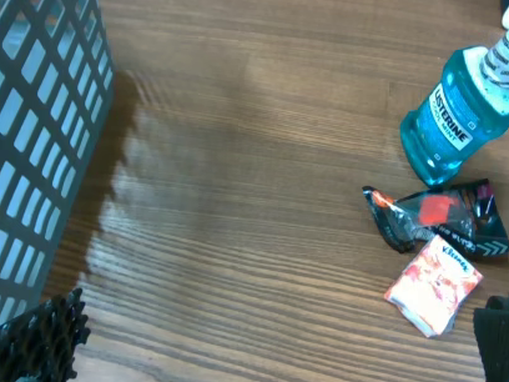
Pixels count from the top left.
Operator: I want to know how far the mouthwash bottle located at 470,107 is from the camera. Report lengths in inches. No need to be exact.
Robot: Roughly 12 inches.
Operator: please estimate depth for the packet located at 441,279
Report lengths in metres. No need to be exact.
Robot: Roughly 0.35 metres.
